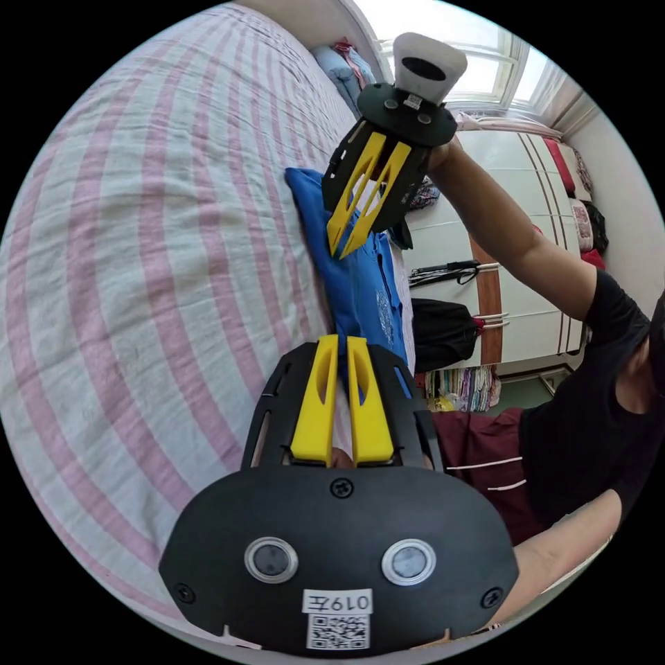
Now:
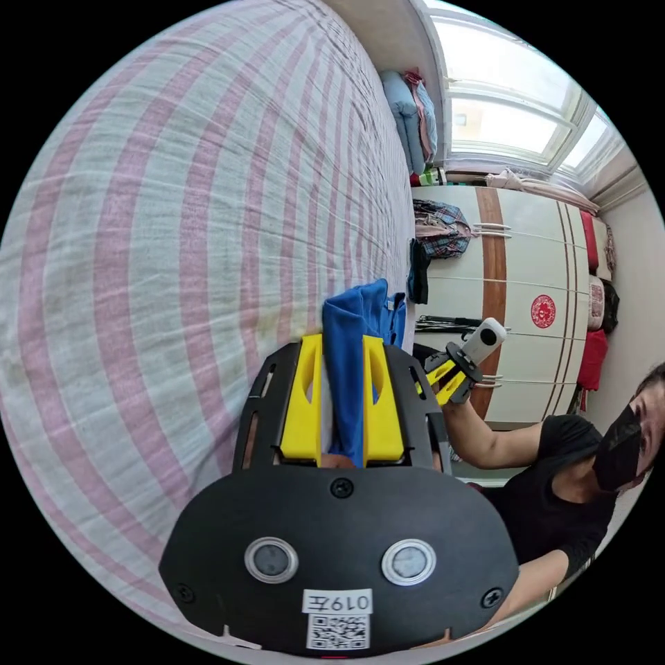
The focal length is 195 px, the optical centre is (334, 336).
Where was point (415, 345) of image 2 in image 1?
[414, 300]
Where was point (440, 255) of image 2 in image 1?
[415, 205]
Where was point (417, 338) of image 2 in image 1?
[413, 293]
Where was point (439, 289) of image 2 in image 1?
[423, 239]
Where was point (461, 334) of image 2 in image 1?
[457, 279]
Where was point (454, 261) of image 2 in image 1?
[431, 208]
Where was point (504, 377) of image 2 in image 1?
[510, 313]
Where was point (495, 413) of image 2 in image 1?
[510, 352]
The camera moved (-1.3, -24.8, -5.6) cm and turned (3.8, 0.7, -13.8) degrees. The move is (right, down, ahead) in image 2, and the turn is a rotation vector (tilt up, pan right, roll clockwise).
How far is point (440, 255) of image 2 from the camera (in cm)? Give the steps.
Match in image 1: (415, 205)
Lens distortion: too large to triangulate
Depth by eye ≈ 297.6 cm
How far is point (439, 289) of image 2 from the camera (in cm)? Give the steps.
Match in image 1: (423, 239)
Lens distortion: too large to triangulate
Depth by eye ≈ 331.5 cm
